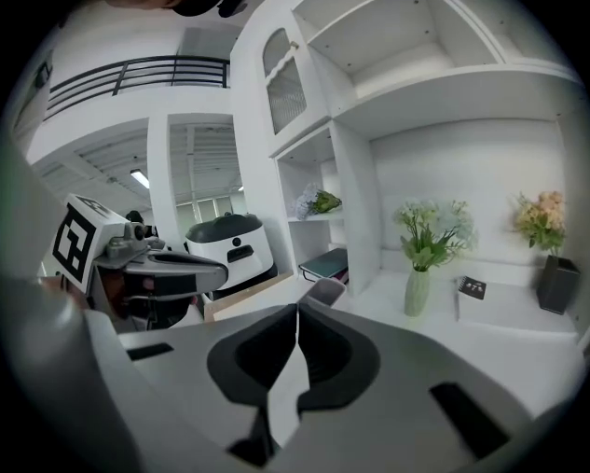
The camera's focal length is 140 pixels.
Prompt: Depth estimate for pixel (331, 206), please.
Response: approx. 452 mm

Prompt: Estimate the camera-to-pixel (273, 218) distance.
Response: approx. 1140 mm

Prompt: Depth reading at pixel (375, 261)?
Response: approx. 474 mm

